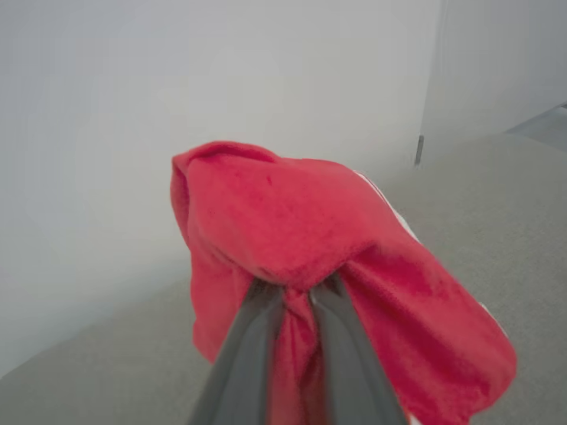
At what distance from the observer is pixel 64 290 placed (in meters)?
0.500

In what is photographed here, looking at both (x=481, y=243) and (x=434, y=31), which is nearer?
(x=481, y=243)

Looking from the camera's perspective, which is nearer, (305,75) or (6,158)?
(6,158)

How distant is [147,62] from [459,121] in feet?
2.645

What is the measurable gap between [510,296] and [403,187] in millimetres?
232

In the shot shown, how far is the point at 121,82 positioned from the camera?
0.363 meters

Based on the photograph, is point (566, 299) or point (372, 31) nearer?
point (566, 299)

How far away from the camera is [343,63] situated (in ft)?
1.622

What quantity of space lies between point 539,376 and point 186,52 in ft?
1.822

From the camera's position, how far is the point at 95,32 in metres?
0.320

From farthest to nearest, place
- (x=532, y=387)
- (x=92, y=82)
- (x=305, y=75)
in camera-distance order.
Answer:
(x=305, y=75) > (x=92, y=82) > (x=532, y=387)

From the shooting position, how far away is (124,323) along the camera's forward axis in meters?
0.432

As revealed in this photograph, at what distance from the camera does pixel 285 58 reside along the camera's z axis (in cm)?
44.2

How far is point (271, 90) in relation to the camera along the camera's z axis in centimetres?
46.2

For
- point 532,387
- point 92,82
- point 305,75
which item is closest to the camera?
point 532,387

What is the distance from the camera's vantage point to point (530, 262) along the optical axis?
351mm

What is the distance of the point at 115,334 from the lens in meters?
0.422

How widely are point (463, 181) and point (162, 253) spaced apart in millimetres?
553

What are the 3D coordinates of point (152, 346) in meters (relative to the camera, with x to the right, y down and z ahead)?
(-0.172, 0.178, 0.392)

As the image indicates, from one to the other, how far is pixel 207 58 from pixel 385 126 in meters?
0.413

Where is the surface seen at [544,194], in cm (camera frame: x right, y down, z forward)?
(41.3, -2.8, 42.0)

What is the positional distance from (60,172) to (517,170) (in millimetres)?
711

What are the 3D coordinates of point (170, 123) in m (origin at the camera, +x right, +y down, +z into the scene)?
(-0.162, -0.129, 0.422)
